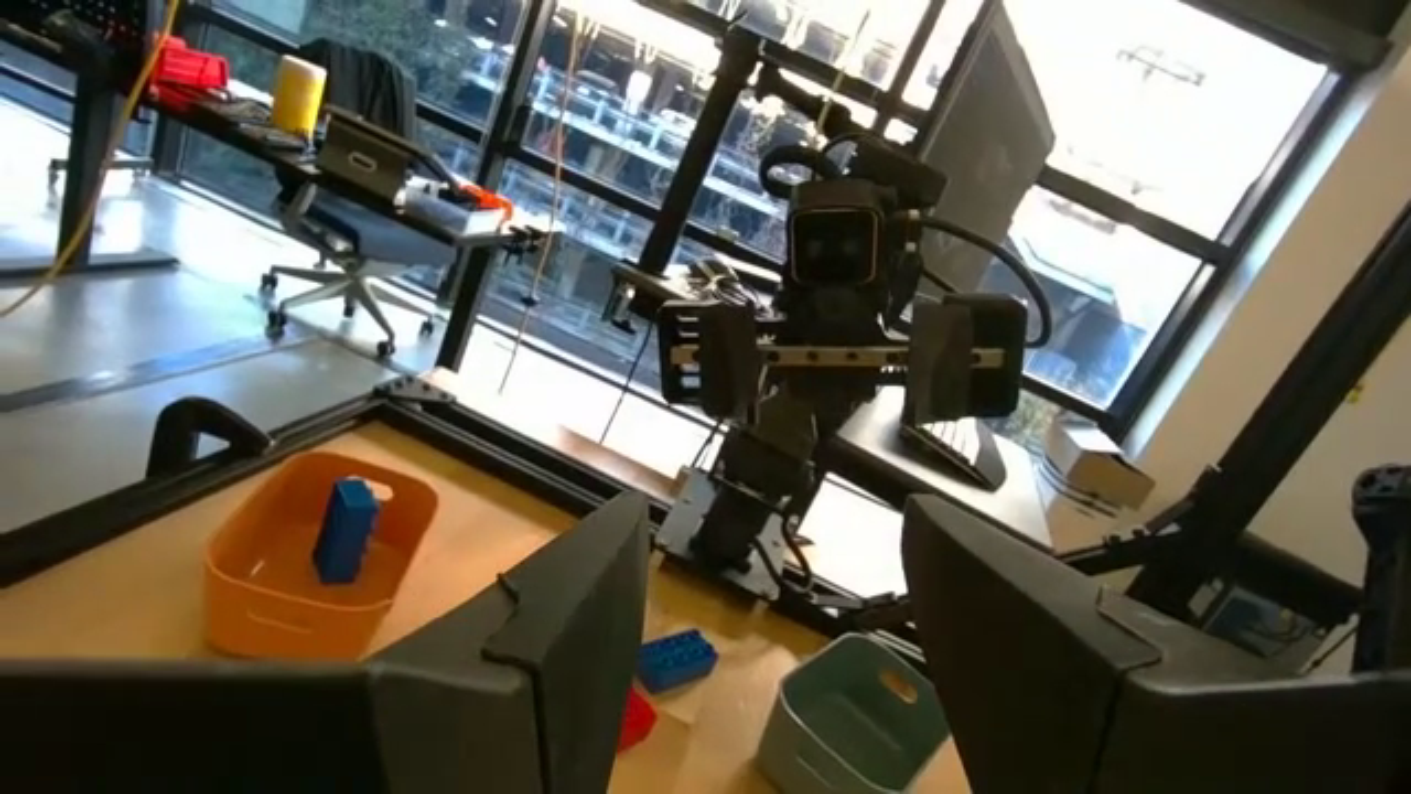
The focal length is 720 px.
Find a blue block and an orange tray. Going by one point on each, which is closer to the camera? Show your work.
Blue block: at (349, 517), depth ≈ 47.8 cm
Orange tray: at (281, 616), depth ≈ 38.9 cm
Compare the depths: 38.9 < 47.8
Answer: orange tray
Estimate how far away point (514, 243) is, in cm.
224.2
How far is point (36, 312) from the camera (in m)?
2.26
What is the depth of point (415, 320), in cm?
329.3
